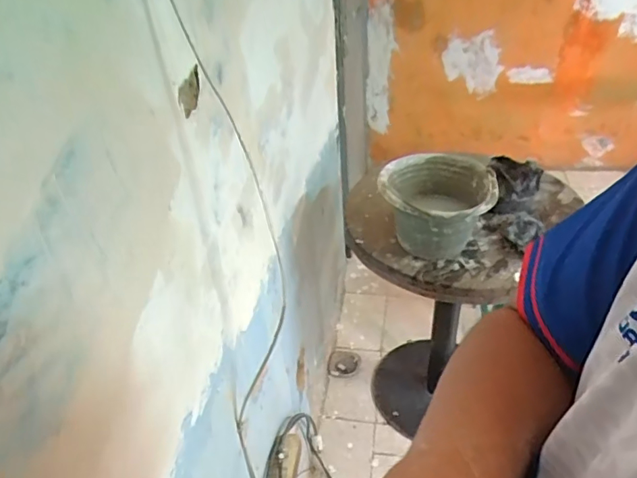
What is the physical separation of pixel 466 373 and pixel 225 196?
571mm

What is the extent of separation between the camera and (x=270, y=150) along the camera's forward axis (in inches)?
42.64

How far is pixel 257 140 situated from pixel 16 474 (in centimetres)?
71.5

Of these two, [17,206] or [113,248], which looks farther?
[113,248]

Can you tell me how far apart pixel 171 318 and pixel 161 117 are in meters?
0.253

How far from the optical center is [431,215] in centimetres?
101.2

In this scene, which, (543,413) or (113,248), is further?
(113,248)

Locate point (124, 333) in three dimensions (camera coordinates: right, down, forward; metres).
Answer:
(-0.210, 0.102, 0.555)

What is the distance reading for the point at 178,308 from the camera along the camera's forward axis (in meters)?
0.675

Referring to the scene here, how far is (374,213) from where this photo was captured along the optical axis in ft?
4.222

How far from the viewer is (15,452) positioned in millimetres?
400

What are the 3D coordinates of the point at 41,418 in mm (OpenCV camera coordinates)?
(-229, 149, 423)

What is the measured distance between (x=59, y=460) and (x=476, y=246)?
94.4 cm

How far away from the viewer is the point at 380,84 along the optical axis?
264.3 cm

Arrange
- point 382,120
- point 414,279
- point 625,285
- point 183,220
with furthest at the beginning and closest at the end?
point 382,120 > point 414,279 > point 183,220 > point 625,285

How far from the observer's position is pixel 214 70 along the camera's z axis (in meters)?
0.740

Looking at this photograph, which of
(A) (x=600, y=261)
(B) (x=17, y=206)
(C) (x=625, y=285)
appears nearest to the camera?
(C) (x=625, y=285)

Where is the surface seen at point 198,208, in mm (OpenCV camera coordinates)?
(-170, -42, 722)

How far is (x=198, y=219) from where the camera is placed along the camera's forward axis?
72.4 cm

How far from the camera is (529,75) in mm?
2450

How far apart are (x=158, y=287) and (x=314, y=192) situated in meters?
0.981

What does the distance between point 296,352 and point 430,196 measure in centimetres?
55.8

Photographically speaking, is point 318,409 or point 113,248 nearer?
point 113,248
